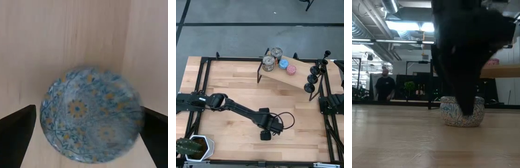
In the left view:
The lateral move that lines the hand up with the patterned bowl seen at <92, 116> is 0.3 centimeters to the right.
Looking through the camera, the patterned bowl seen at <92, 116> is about 9.2 centimeters away.
